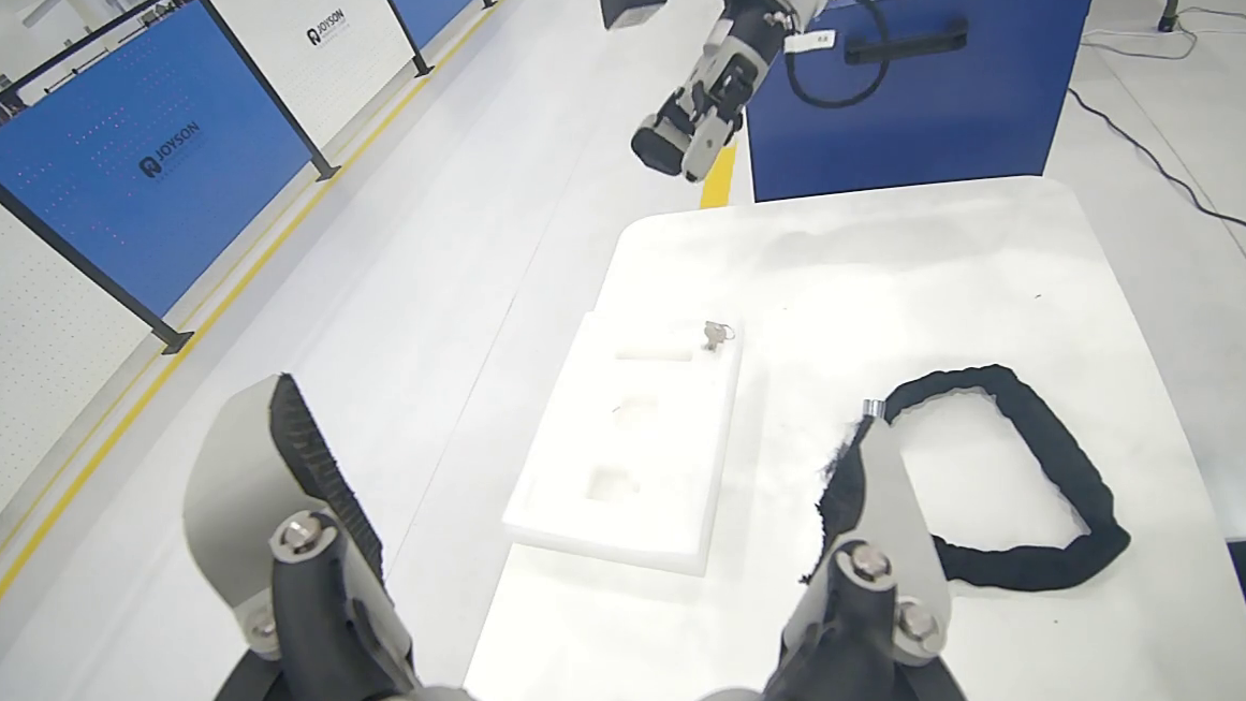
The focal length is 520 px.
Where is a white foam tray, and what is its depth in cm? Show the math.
Location: (626, 452)
Edges: (543, 416), (725, 448)
Size in pixels = √((725 − 543)² + (448 − 416)²) = 185 px
Physical size ≈ 20.5 cm
Distance = focal length × physical size / size in pixels = 520 × 20.5 / 185 = 57.6 cm
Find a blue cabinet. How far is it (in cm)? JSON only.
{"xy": [904, 89], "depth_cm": 65.9}
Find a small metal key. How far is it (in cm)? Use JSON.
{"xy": [717, 339], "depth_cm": 58.9}
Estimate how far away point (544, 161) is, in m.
2.426
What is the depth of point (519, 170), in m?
2.455
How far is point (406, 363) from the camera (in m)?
1.816
